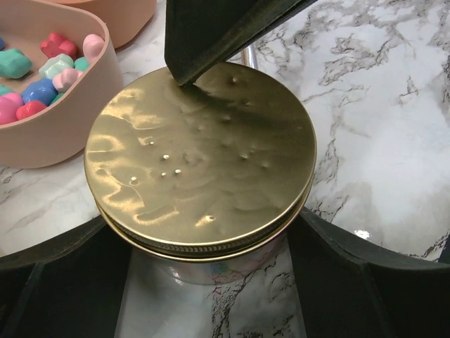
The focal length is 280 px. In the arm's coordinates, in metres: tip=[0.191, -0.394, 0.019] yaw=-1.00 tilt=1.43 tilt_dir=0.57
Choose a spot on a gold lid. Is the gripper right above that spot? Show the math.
Gold lid: at (199, 168)
Where the gripper would land: (215, 207)
Error right in the image ≈ -0.004 m
Error up in the image ≈ -0.014 m (measured parallel to the ground, though from here the point appears above the landing spot)
Image right, in the arm's axes = (cos(yaw), sin(yaw)) = (cos(-1.00), sin(-1.00)) = (0.540, -0.841)
Image up, in the arm's axes = (-sin(yaw), cos(yaw)) = (0.841, 0.540)
Move = error right × image right + error up × image up = -0.004 × (0.540, -0.841) + (-0.014) × (0.841, 0.540) = (-0.014, -0.004) m
New position = tip + move = (0.191, -0.394) + (-0.014, -0.004) = (0.177, -0.398) m
Distance to move = √((-0.014)² + (-0.004)²) = 0.015 m
Lined up (within 0.02 m)? 0.015 < 0.02, so yes
